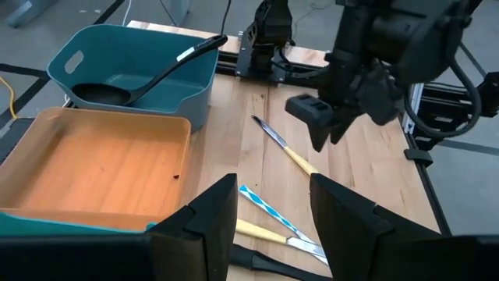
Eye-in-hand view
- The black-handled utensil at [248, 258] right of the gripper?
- No.
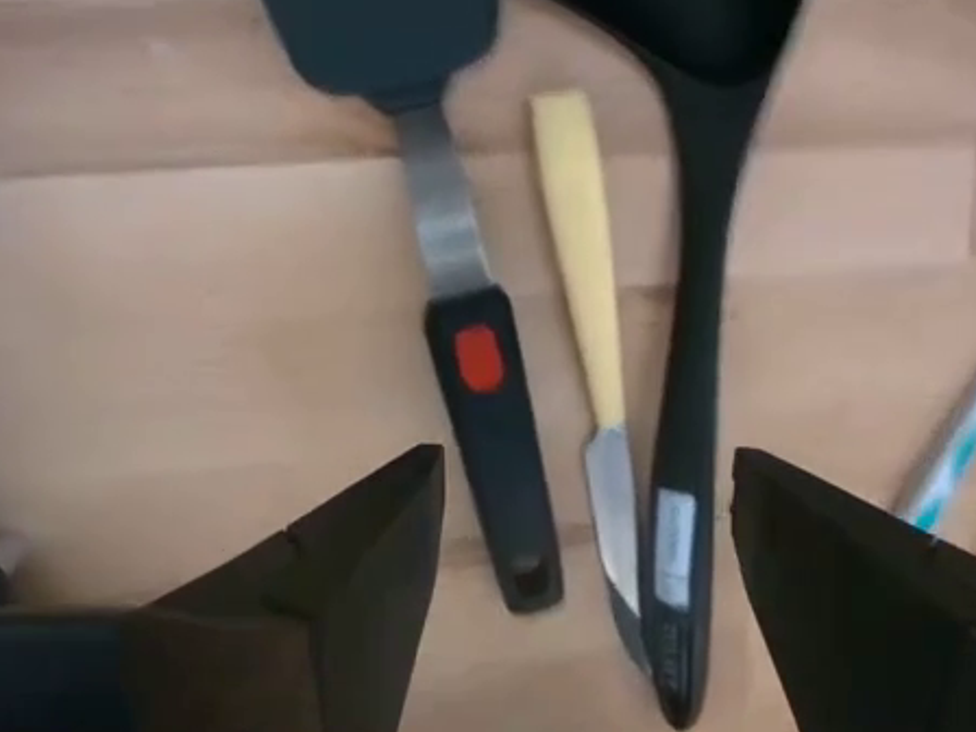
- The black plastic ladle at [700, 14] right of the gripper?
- Yes.
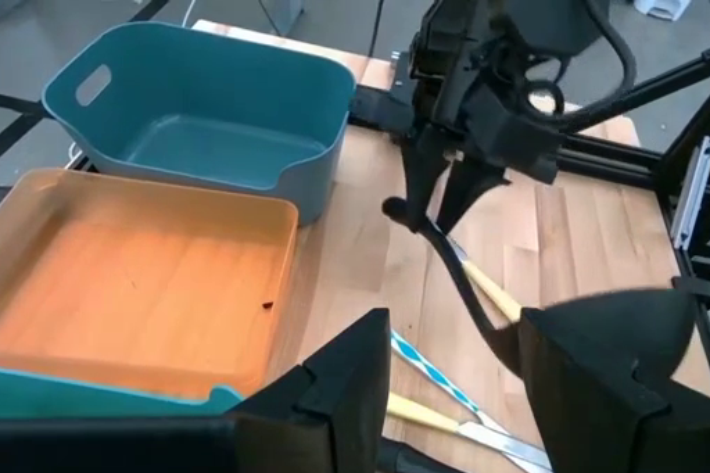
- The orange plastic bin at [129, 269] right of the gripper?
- No.
